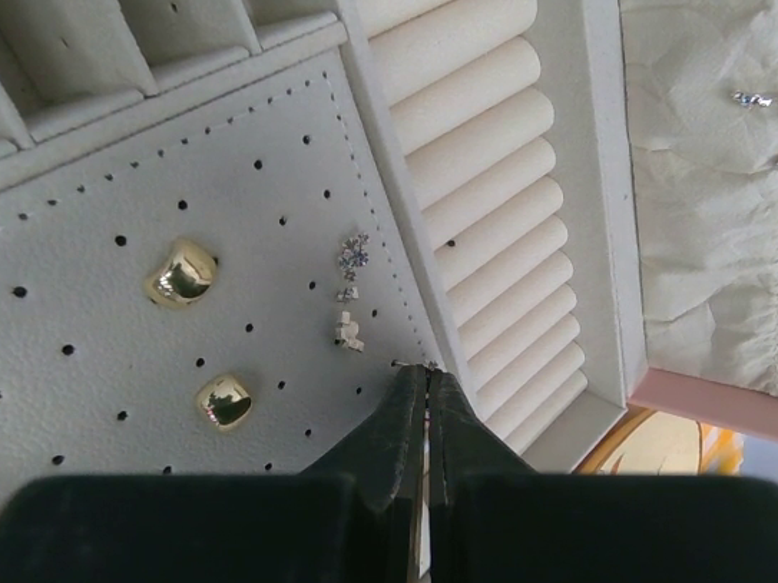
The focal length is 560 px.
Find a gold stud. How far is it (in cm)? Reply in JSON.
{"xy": [184, 278], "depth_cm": 10.1}
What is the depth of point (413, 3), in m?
0.127
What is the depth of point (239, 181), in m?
0.105
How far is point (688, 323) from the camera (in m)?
0.205
